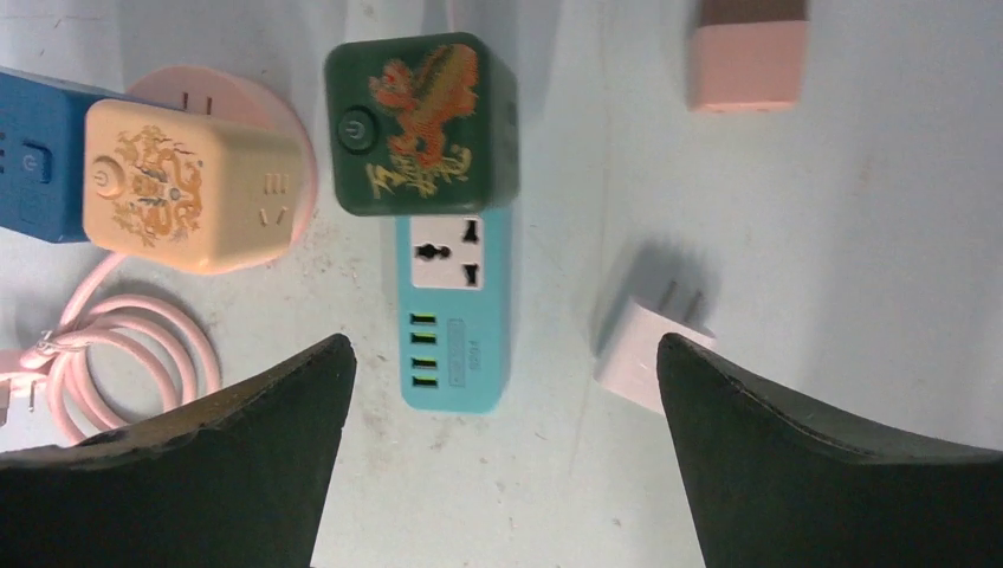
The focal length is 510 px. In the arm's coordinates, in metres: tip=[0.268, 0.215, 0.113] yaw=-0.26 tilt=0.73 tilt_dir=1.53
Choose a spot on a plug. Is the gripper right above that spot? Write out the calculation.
Plug: at (46, 103)
Where the gripper would land: (548, 281)
Error right in the image ≈ -0.173 m
Error up in the image ≈ 0.079 m
Image right, in the arm's axes = (cos(yaw), sin(yaw)) = (cos(-0.26), sin(-0.26)) = (0.966, -0.257)
Image up, in the arm's axes = (-sin(yaw), cos(yaw)) = (0.257, 0.966)
Move = error right × image right + error up × image up = -0.173 × (0.966, -0.257) + 0.079 × (0.257, 0.966) = (-0.147, 0.121) m
New position = tip + move = (0.268, 0.215) + (-0.147, 0.121) = (0.121, 0.336) m
Length of the move = √((-0.147)² + 0.121²) = 0.190 m
Lined up (within 0.02 m)? 0.190 ≥ 0.02, so no
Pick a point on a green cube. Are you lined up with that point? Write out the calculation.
Green cube: at (422, 111)
Where the gripper would land: (548, 281)
Error right in the image ≈ -0.029 m
Error up in the image ≈ 0.070 m
Image right, in the arm's axes = (cos(yaw), sin(yaw)) = (cos(-0.26), sin(-0.26)) = (0.966, -0.257)
Image up, in the arm's axes = (-sin(yaw), cos(yaw)) = (0.257, 0.966)
Move = error right × image right + error up × image up = -0.029 × (0.966, -0.257) + 0.070 × (0.257, 0.966) = (-0.010, 0.075) m
New position = tip + move = (0.268, 0.215) + (-0.010, 0.075) = (0.258, 0.290) m
Length of the move = √((-0.010)² + 0.075²) = 0.076 m
Lined up (within 0.02 m)? 0.076 ≥ 0.02, so no
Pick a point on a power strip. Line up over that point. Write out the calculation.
Power strip: at (454, 249)
Where the gripper would land: (548, 281)
Error right in the image ≈ -0.038 m
Error up in the image ≈ 0.020 m
Image right, in the arm's axes = (cos(yaw), sin(yaw)) = (cos(-0.26), sin(-0.26)) = (0.966, -0.257)
Image up, in the arm's axes = (-sin(yaw), cos(yaw)) = (0.257, 0.966)
Move = error right × image right + error up × image up = -0.038 × (0.966, -0.257) + 0.020 × (0.257, 0.966) = (-0.032, 0.029) m
New position = tip + move = (0.268, 0.215) + (-0.032, 0.029) = (0.236, 0.244) m
Length of the move = √((-0.032)² + 0.029²) = 0.043 m
Lined up before the move (within 0.02 m)? 0.043 ≥ 0.02, so no
